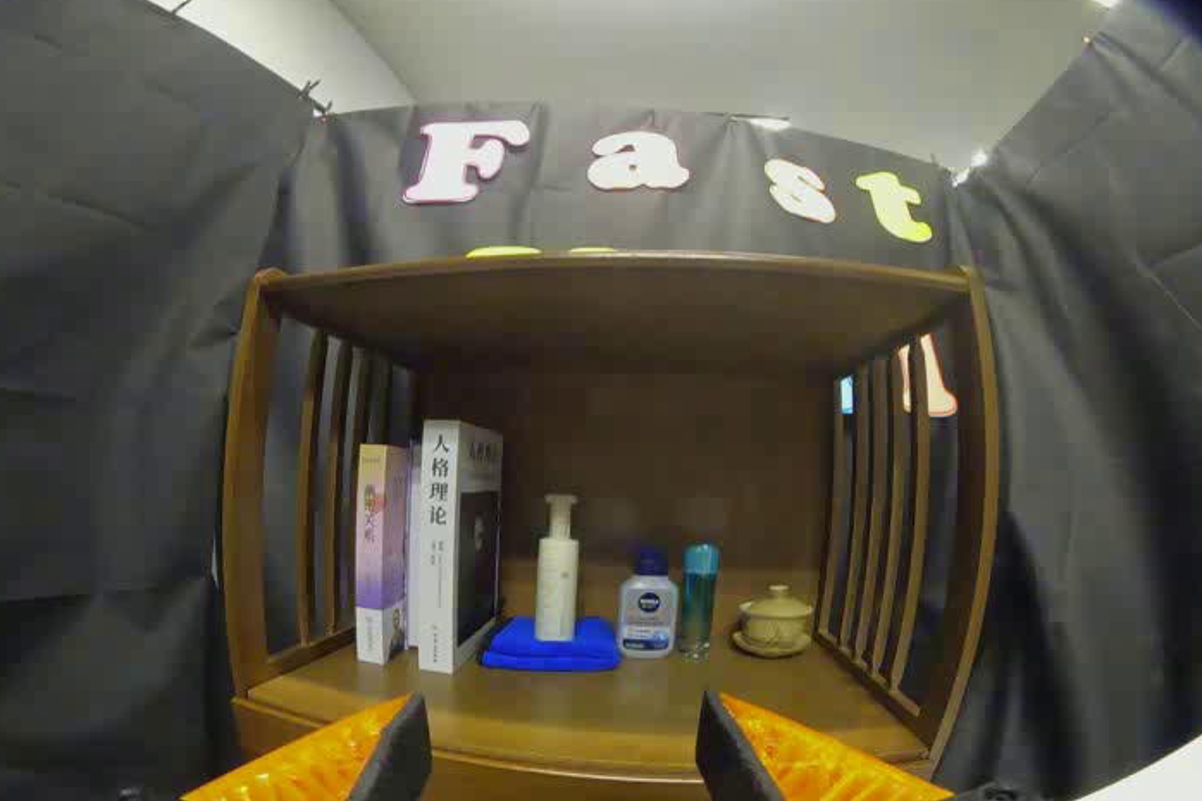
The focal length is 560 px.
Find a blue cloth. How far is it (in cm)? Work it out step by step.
Position in the image: (515, 651)
Edges: (489, 644), (615, 644)
Apparent size = 615 − 489 = 126 px
True size ≈ 12.4 cm
Depth = focal length × true size ÷ apparent size = 560 × 12.4 ÷ 126 = 55.1 cm
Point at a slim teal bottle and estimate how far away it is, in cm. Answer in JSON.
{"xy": [700, 562], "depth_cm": 57.0}
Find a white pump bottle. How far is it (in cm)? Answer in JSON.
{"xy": [562, 548], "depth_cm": 59.2}
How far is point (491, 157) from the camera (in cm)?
94.8
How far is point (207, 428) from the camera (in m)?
0.891
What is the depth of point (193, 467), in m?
0.867
